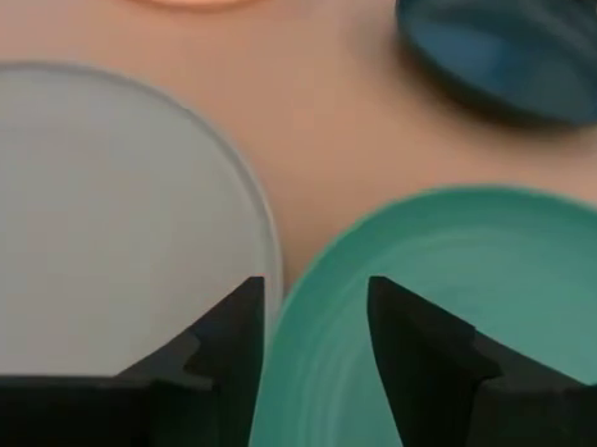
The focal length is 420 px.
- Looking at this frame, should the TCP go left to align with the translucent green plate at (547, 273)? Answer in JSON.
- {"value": false}
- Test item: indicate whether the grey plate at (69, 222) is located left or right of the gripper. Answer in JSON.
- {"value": "left"}
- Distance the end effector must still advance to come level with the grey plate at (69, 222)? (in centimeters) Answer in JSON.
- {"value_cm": 9}
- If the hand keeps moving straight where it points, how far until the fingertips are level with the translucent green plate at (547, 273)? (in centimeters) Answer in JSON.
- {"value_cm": 10}
